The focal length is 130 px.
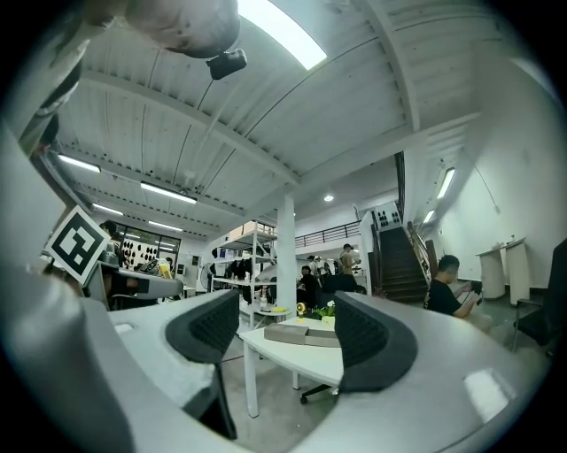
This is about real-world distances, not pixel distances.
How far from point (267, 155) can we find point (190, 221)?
157.86 inches

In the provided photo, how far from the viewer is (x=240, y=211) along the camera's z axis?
3553mm

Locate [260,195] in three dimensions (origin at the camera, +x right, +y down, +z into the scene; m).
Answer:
(-0.514, -0.731, 2.987)

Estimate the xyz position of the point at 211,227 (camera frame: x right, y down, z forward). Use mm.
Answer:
(-2717, 26, 4707)

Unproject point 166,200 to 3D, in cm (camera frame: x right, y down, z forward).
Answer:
(-316.5, -72.9, 294.8)

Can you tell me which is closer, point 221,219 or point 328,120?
point 328,120

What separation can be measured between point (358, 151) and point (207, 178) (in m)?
2.65

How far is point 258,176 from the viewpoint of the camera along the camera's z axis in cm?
241.0

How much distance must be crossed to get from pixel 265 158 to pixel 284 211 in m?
1.00

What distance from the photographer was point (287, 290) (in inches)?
79.50

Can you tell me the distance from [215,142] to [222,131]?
34.8cm

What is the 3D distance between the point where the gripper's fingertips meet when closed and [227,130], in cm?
197.2

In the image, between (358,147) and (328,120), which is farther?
(358,147)

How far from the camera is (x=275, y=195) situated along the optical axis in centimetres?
277.7

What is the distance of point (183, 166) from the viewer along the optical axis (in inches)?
78.66

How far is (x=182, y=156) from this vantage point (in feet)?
5.80

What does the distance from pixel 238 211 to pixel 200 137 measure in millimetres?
2168

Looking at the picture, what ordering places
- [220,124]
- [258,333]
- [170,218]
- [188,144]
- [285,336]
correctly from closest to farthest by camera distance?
[285,336] → [258,333] → [220,124] → [188,144] → [170,218]

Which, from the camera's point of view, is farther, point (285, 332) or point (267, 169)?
point (267, 169)

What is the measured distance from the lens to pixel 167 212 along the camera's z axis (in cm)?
361.9

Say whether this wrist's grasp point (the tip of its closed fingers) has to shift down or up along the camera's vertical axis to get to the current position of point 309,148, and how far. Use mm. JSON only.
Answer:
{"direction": "up", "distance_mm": 1230}

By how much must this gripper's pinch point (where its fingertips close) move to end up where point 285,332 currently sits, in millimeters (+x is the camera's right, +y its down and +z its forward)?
(19, 516, 512)

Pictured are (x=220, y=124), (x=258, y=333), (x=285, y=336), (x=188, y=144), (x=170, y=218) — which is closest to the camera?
(x=285, y=336)

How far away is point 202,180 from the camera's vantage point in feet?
7.88

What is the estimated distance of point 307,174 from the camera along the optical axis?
2.26 meters

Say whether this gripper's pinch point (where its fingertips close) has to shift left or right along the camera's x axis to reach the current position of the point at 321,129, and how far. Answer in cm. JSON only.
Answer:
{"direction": "right", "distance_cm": 50.3}

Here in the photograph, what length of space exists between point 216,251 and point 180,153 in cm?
240.8
